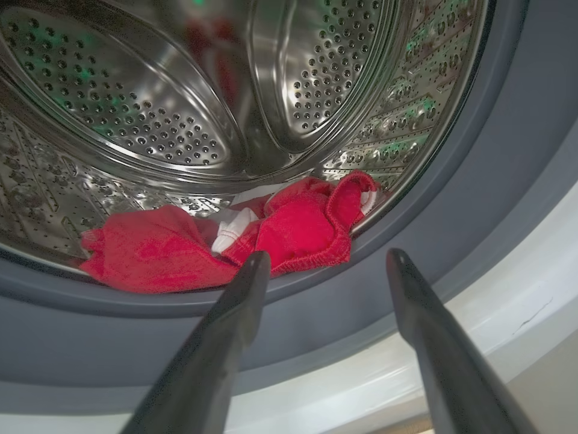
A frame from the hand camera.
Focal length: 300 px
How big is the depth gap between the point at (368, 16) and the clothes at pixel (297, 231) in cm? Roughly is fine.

17 cm, approximately.

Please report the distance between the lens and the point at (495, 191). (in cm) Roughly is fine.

14 cm from the camera.

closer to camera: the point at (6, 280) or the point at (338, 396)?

I'd say the point at (6, 280).

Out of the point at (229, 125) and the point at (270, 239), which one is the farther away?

The point at (229, 125) is more distant.

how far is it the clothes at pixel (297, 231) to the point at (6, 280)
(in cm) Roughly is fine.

Roughly 17 cm in a straight line.

